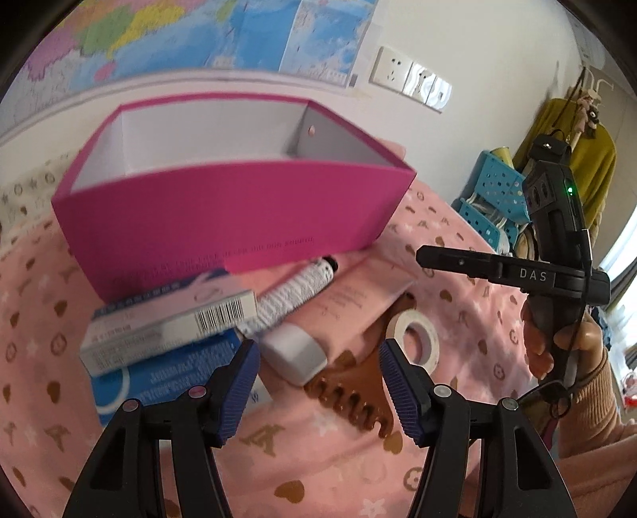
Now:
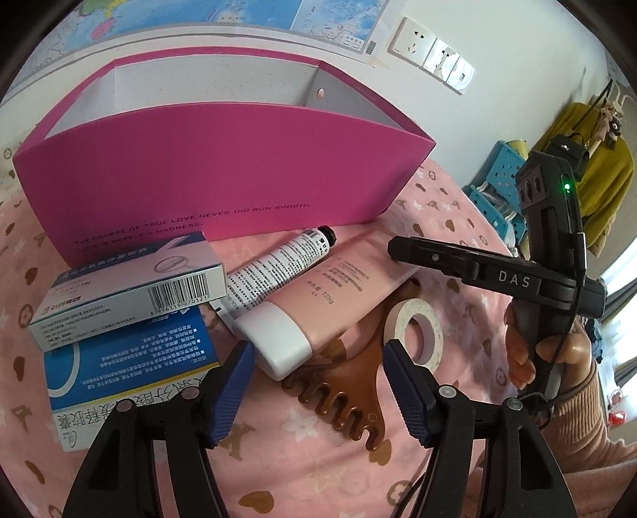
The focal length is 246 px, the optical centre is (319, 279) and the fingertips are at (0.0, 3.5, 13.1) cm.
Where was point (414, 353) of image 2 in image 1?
[414, 357]
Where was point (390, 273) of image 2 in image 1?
[386, 291]
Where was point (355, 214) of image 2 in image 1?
[353, 242]
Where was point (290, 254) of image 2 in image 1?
[301, 282]
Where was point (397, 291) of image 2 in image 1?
[394, 305]
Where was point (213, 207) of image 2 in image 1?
[232, 246]
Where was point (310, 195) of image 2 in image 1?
[313, 231]
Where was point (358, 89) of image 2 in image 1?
[345, 126]
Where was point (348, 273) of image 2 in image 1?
[349, 295]
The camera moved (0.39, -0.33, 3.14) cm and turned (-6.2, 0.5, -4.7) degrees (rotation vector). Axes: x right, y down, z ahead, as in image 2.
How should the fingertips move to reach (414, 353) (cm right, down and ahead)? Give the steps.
Match in image 1: (414, 357)
Lens distortion: too large to triangulate
Estimated depth ≈ 16.5 cm
Right of the camera ≈ 7.0 cm
Down from the camera ≈ 5.4 cm
From the fingertips = (right, down, depth) - fingertips = (7.0, 5.4, 16.5) - (0.0, 3.5, 13.1) = (7.0, 1.9, 3.4) cm
If I closed now, would that point be between the fingertips? no
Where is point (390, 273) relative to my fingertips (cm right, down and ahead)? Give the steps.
Match in image 1: (386, 291)
Lens distortion: small
Corrected for the turn = (386, 291) rotated by (6.2, -0.5, 4.7) degrees = (384, 270)
Disparity in x = 384 - 390 = -6 px, too small to triangulate
Estimated depth ≈ 16.5 cm
Right of the camera = (x - centre x) × depth / focal length = (390 - 319) × 16.5 / 246 = 4.8 cm
Down from the camera = (y - centre y) × depth / focal length = (273 - 279) × 16.5 / 246 = -0.4 cm
From the fingertips = (right, down, depth) - fingertips = (4.8, -0.4, 16.5) - (0.0, 3.5, 13.1) = (4.8, -3.9, 3.4) cm
If I closed now, would that point be between the fingertips? no
